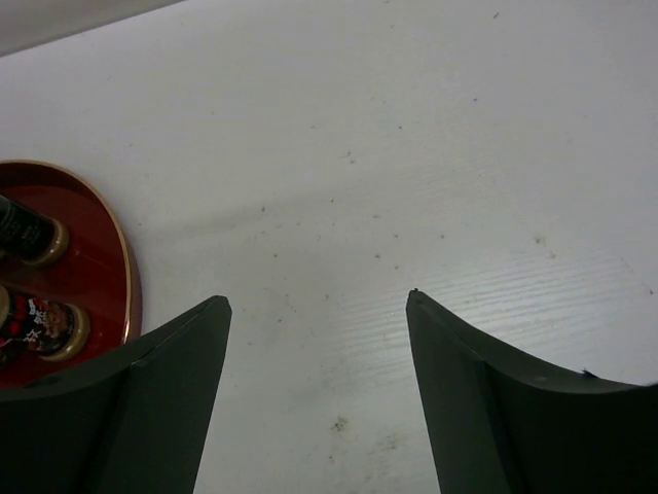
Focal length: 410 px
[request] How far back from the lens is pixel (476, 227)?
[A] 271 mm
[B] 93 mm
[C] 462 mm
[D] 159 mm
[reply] A
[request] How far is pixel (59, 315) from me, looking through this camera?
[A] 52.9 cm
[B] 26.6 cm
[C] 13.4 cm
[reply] B
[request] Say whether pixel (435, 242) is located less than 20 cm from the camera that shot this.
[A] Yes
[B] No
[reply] B
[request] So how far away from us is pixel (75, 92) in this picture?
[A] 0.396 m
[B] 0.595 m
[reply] A
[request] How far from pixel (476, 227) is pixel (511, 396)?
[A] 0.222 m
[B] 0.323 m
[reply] A
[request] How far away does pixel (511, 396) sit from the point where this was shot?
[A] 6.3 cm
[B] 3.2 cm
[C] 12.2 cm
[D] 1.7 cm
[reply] A
